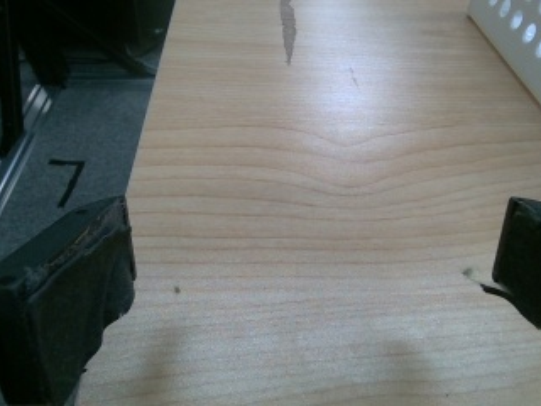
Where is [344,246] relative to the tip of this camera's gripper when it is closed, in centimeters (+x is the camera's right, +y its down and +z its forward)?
(1.6, 0.8, 2.1)

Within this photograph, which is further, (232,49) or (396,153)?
(232,49)

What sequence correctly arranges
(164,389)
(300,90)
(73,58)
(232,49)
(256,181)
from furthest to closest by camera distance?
(73,58), (232,49), (300,90), (256,181), (164,389)

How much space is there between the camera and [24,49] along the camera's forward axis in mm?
1160

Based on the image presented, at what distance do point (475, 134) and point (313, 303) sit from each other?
125 mm

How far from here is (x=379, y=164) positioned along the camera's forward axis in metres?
0.161

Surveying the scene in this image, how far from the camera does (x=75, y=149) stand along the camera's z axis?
1150 mm

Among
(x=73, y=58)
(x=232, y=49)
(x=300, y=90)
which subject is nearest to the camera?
(x=300, y=90)

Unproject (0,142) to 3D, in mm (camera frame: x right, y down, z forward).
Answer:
(-846, -189, 1156)

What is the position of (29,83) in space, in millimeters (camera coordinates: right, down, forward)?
(-826, -409, 1262)

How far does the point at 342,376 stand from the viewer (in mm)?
107

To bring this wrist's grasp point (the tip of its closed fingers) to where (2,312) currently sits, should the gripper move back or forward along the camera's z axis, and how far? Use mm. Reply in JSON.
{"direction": "back", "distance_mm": 59}

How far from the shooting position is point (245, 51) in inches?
8.29

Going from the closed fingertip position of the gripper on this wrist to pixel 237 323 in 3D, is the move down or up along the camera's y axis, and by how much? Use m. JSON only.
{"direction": "down", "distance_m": 0.030}

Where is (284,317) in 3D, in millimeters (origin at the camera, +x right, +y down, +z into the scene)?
(5, 36, 117)

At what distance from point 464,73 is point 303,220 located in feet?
0.490

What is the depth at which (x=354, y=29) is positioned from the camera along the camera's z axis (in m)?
0.235

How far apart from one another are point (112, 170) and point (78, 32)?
1.505 feet

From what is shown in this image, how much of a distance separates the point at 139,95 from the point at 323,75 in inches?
50.52

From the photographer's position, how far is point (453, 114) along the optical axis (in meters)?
0.188

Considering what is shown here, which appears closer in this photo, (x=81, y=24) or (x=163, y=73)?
(x=163, y=73)

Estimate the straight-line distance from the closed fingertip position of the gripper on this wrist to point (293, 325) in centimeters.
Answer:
3.1

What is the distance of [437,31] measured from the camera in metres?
0.243

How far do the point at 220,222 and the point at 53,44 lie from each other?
4.500 ft

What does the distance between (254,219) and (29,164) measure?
1.212 metres

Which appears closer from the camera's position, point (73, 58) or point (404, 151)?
point (404, 151)

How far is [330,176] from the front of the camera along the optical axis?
0.155 m
